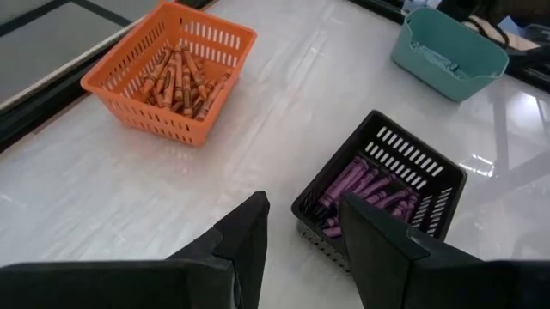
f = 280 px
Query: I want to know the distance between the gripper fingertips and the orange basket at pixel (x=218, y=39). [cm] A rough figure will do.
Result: 28 cm.
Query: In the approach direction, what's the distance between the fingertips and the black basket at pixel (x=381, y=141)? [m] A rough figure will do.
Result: 0.20 m.
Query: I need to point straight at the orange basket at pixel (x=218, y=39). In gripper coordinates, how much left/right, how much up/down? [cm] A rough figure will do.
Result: Left 8 cm / up 7 cm.
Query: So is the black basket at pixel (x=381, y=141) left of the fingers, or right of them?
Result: Right.
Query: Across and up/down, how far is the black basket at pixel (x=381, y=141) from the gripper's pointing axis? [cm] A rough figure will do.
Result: Right 10 cm / down 3 cm.
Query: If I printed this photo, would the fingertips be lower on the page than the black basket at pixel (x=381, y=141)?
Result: Yes.
